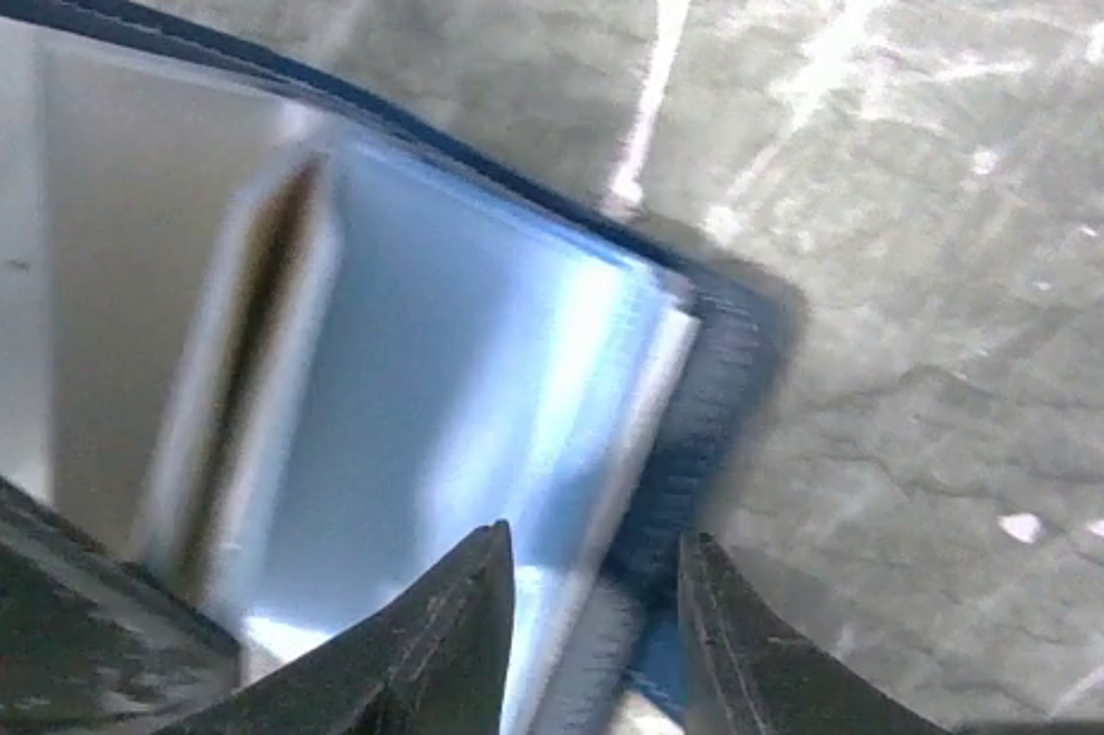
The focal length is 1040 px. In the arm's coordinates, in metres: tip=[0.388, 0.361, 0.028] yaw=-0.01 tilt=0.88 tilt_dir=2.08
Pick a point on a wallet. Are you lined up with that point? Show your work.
Wallet: pixel (286, 338)
Going straight down, the gripper lands at: (605, 547)
Error right in the image ≈ -0.038 m
Error up in the image ≈ 0.031 m
Image right, in the arm's axes = (cos(yaw), sin(yaw)) = (cos(-0.01), sin(-0.01)) = (1.000, -0.010)
Image up, in the arm's axes = (-sin(yaw), cos(yaw)) = (0.010, 1.000)
Move = error right * image right + error up * image up = -0.038 * (1.000, -0.010) + 0.031 * (0.010, 1.000) = (-0.038, 0.031) m
Goal = tip + move = (0.388, 0.361) + (-0.038, 0.031) = (0.350, 0.392) m
Distance to move = sqrt((-0.038)^2 + 0.031^2) = 0.049 m
Lined up (within 0.02 m)? 0.049 >= 0.02, so no
